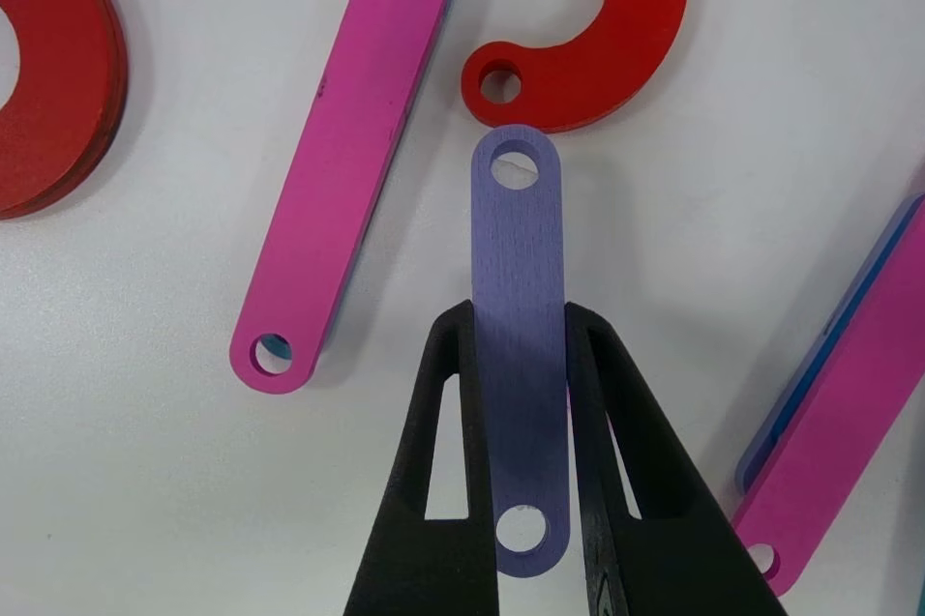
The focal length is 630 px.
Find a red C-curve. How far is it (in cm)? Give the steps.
Position in the image: (579, 70)
Edges: (469, 109), (677, 32)
Apparent size = √((677 - 469)² + (109 - 32)²) = 222 px
Physical size ≈ 5.1 cm
Depth = focal length · physical size / apparent size = 630 · 5.1 / 222 = 14.5 cm
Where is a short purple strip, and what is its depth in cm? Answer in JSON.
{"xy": [517, 289], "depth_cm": 12.1}
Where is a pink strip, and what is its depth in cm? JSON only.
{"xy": [343, 184], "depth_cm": 14.2}
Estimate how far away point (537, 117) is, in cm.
14.3
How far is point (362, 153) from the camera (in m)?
0.14
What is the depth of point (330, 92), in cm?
14.1
